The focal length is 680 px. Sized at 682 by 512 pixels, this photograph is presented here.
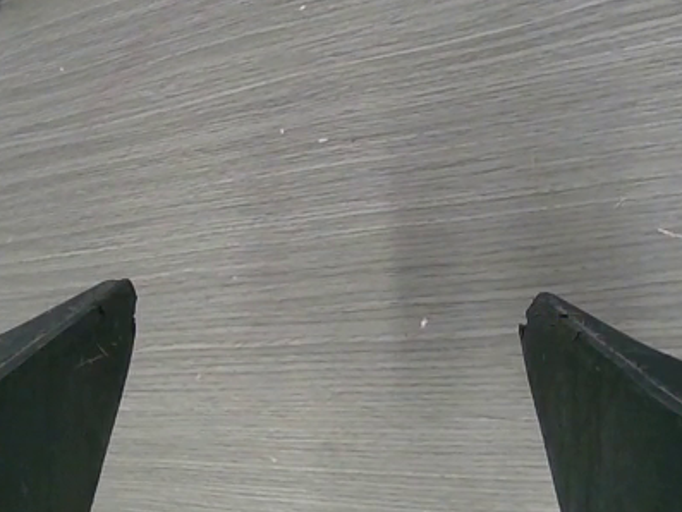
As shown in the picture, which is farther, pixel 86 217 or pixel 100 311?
pixel 86 217

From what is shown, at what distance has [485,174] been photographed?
26.1 cm

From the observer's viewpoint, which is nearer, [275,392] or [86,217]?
[275,392]

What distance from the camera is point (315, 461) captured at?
286 millimetres

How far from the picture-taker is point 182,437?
1.038 feet

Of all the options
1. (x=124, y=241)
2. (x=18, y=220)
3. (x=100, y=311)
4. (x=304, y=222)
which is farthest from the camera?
(x=18, y=220)

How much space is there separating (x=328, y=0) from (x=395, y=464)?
200mm

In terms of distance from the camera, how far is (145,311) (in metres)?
0.331

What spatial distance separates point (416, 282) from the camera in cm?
27.1

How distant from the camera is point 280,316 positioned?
0.297 metres

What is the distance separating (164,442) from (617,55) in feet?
0.845

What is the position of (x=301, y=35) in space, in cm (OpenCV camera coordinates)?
(-1.8, -10.1, 30.1)

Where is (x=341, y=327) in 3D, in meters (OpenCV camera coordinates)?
(0.000, 0.030, 0.284)

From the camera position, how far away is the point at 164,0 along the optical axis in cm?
33.9

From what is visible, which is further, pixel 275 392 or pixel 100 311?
pixel 275 392

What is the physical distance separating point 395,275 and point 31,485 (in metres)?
0.187

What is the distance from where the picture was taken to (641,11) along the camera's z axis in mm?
239

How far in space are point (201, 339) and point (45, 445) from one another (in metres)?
0.210

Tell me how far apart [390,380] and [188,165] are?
0.142m

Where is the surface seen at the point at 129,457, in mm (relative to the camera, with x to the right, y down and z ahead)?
(-103, 98, 330)

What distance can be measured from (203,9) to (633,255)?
0.750ft

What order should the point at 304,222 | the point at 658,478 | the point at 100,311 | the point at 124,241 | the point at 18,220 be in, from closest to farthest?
the point at 658,478 < the point at 100,311 < the point at 304,222 < the point at 124,241 < the point at 18,220

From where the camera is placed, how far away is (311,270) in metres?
0.292
